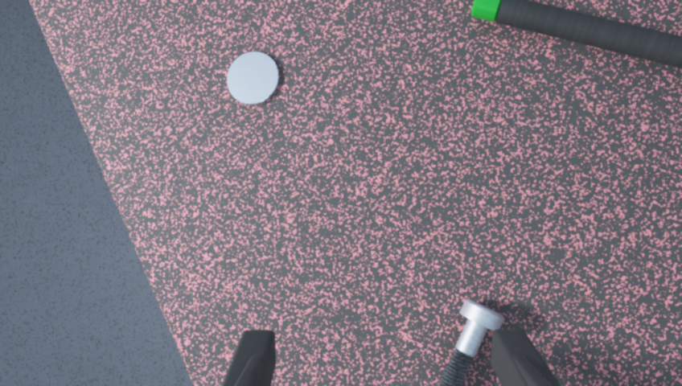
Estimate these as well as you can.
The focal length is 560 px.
Of the coin at (x=252, y=78) and the spot at pixel (x=82, y=208), which sits deeper in the scene?
=> spot at pixel (x=82, y=208)
Tell me if the bolt at (x=470, y=340) is nearer to the camera than 40 centimetres.
=> yes
Is the spot at pixel (x=677, y=133) set back farther from the camera than the spot at pixel (x=131, y=338)?
=> no
Compute the depth of the pen at (x=583, y=29) in camera coordinates. I need it in cm. Just the number.
=> 20.7
How far away does the spot at pixel (x=445, y=141) sit from the point where this was shot, in cm? Just the number.
=> 22.2
Is distance camera to the spot at pixel (x=305, y=182) smaller than 9.5 centimetres?
=> no
What's the distance between the coin at (x=252, y=78) and the pen at (x=583, y=29), in cm? Just the number.
=> 13.2
Could you check if the spot at pixel (x=529, y=88) is closer to the camera than 10 centimetres?
=> no
